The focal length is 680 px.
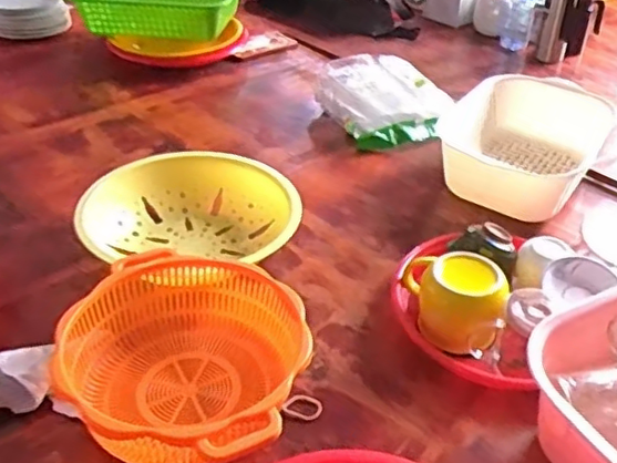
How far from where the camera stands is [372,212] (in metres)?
0.968

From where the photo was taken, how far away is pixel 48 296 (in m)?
0.834

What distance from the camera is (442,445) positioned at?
0.648m

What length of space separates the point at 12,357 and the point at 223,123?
575 millimetres

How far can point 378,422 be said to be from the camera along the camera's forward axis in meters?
0.667

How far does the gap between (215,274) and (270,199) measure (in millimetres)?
194

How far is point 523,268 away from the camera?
2.637 ft

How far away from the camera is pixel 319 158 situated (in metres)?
1.098

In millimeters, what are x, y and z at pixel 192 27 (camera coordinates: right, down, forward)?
(-217, -390, 1308)

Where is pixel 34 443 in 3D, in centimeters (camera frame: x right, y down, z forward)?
(-23.9, 18.7, 65.8)

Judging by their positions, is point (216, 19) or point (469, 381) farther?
point (216, 19)

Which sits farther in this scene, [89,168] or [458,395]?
[89,168]

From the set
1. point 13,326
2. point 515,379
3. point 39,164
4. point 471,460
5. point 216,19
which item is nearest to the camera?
point 471,460

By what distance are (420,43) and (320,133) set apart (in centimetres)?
45.9

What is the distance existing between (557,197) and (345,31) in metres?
0.782

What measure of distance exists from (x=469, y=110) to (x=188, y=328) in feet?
1.979

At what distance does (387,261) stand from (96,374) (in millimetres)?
357

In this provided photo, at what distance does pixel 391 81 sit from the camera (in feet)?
3.832

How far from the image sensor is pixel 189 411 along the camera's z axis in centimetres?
68.8

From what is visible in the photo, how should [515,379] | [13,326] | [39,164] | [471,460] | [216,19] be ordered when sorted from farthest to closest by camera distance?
1. [216,19]
2. [39,164]
3. [13,326]
4. [515,379]
5. [471,460]

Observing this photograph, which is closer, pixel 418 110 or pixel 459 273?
pixel 459 273

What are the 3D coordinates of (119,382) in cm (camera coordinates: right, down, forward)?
(-18.4, 14.8, 71.7)

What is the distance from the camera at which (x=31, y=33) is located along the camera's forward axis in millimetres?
1441
